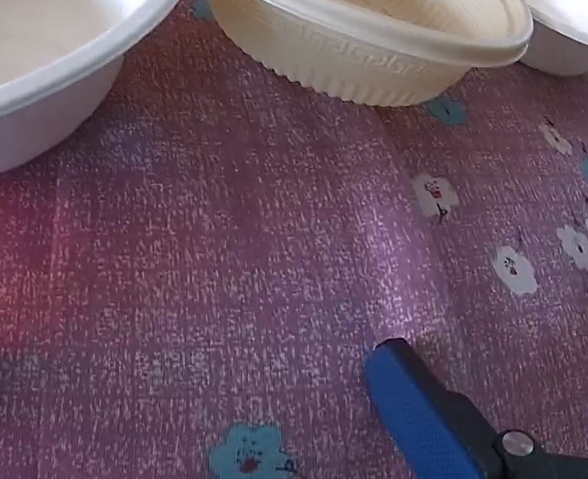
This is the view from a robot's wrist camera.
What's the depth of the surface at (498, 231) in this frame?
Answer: 178mm
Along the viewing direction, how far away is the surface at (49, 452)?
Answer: 104mm
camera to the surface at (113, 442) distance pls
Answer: 111mm
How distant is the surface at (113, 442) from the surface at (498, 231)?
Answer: 157mm
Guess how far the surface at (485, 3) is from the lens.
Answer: 176mm
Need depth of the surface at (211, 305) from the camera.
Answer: 137mm
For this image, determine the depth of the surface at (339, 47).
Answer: 140mm
